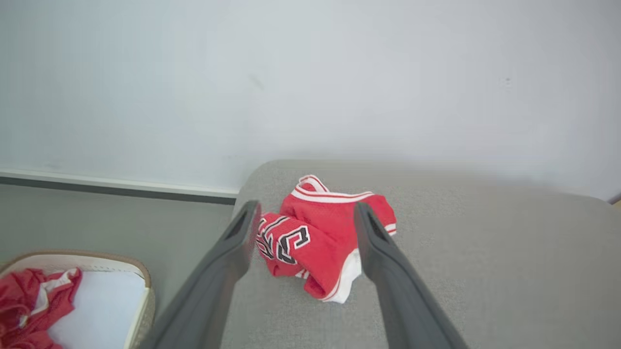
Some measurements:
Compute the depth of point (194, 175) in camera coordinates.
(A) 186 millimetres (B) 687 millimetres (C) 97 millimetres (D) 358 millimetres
B

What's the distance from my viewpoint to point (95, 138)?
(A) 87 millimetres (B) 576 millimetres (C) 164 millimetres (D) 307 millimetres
B

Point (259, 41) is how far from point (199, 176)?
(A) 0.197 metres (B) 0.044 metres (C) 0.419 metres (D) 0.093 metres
C

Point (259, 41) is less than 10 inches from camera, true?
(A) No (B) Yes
A

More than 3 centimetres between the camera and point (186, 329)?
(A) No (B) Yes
B

